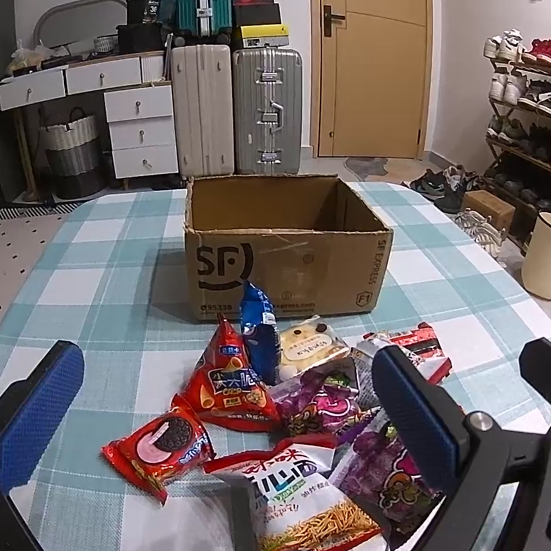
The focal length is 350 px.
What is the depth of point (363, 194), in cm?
63.7
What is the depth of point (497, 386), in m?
0.24
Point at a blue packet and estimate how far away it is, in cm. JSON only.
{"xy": [258, 322], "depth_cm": 27.0}
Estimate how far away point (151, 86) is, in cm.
156.3
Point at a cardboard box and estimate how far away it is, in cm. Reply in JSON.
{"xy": [302, 238], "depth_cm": 30.5}
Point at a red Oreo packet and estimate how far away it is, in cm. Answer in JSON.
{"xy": [171, 444], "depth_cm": 20.8}
